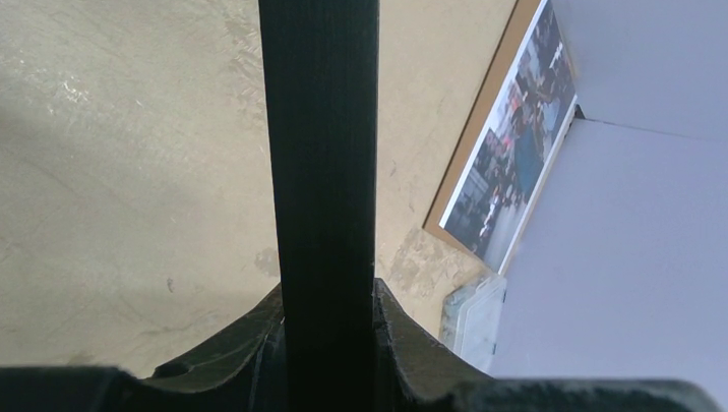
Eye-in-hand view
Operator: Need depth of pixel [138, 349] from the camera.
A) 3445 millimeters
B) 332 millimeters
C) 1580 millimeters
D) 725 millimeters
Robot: B) 332 millimeters
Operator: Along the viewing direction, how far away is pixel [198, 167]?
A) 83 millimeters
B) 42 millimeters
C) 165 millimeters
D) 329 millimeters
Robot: D) 329 millimeters
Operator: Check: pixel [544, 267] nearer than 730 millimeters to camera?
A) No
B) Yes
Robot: A) No
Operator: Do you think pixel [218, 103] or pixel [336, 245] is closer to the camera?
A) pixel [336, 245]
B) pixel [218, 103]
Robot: A) pixel [336, 245]
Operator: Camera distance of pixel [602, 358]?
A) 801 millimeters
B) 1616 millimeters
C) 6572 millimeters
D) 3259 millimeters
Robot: A) 801 millimeters
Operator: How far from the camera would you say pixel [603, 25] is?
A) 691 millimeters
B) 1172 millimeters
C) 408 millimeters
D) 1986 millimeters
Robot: A) 691 millimeters
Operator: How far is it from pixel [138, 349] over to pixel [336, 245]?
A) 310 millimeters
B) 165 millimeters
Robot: A) 310 millimeters
